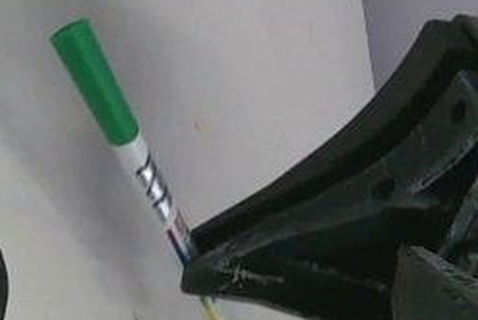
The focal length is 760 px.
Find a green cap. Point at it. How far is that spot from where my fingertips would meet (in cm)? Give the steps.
Where the fingertips would meet: at (193, 263), depth ≈ 14.9 cm
Green cap: at (78, 45), depth ≈ 21.0 cm
Ahead = object depth - fingertip depth = 21.0 - 14.9 = 6.1 cm
Right of the fingertips ≈ -3.2 cm
Down from the fingertips ≈ -5.3 cm
Distance = √(ahead² + right² + down²) = √(6.1² + (-3.2)² + (-5.3)²) = 8.7 cm
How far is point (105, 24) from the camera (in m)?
0.318
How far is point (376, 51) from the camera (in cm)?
80.7
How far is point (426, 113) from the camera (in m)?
0.243
